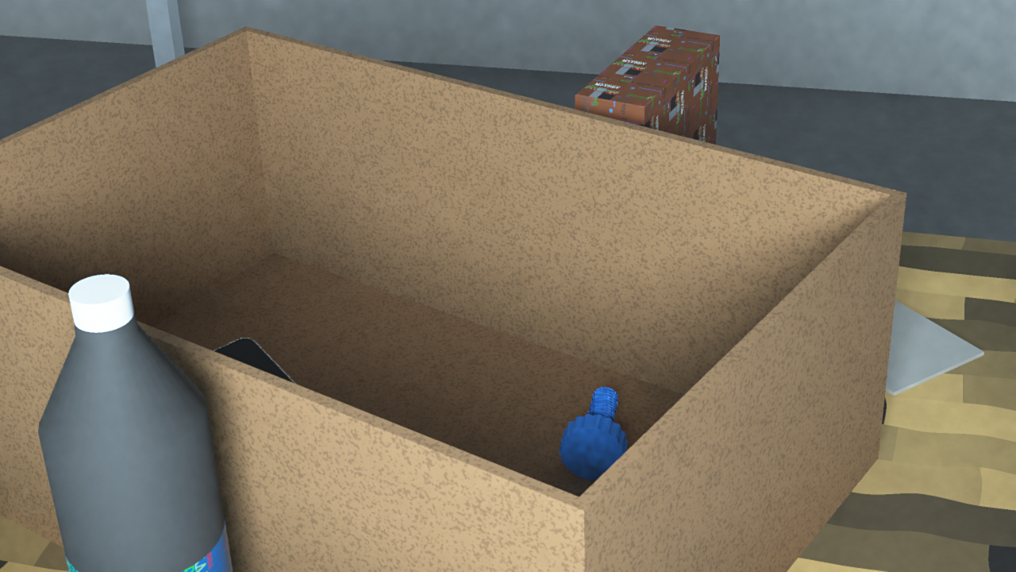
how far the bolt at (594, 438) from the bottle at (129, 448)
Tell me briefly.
Approximately 0.42 m.
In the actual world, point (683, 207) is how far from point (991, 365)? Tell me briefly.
approx 0.31 m
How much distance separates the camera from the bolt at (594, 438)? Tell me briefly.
Maybe 1.13 m.
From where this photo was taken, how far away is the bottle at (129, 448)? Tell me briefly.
Somewhere near 0.81 m.
